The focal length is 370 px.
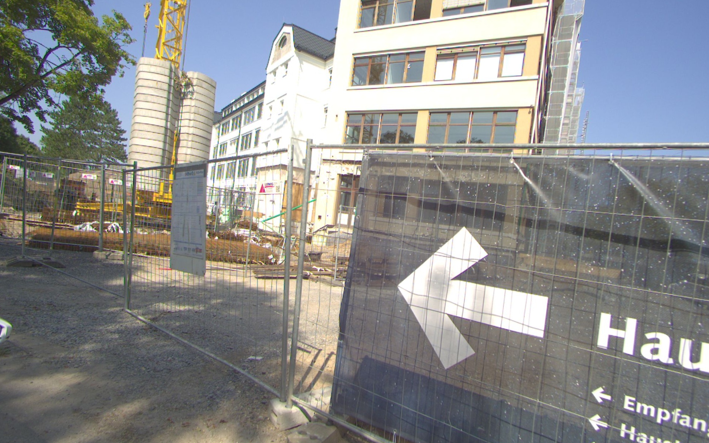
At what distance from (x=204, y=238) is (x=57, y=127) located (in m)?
77.5

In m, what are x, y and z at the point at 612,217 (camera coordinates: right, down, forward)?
(1.31, -0.02, 1.86)

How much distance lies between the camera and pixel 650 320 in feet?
5.67

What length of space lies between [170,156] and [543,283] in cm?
1644

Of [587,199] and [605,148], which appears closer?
[605,148]

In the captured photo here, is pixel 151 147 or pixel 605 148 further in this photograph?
pixel 151 147

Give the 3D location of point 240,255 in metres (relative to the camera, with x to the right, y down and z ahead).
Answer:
(-3.40, 0.98, 10.91)

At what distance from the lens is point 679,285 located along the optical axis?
65.6 inches

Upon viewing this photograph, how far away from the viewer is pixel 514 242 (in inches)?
81.3

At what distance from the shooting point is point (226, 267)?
921 centimetres

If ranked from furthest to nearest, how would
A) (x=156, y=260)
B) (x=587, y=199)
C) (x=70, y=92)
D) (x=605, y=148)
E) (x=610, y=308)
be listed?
(x=70, y=92)
(x=156, y=260)
(x=587, y=199)
(x=610, y=308)
(x=605, y=148)

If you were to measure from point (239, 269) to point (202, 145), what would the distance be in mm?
8558

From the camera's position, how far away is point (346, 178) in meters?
28.5

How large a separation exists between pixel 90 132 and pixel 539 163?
3108 inches

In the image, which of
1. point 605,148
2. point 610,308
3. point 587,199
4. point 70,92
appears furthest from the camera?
point 70,92

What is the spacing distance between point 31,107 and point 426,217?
908 inches

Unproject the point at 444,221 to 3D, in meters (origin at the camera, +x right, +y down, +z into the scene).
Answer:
(0.56, 0.00, 2.29)

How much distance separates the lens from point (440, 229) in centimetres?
227

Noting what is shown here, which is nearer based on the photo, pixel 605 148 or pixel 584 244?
pixel 605 148

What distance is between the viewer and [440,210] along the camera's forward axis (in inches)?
90.5

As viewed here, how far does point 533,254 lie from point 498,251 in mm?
179

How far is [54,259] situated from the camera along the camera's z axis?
695 cm

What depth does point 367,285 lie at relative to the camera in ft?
32.1
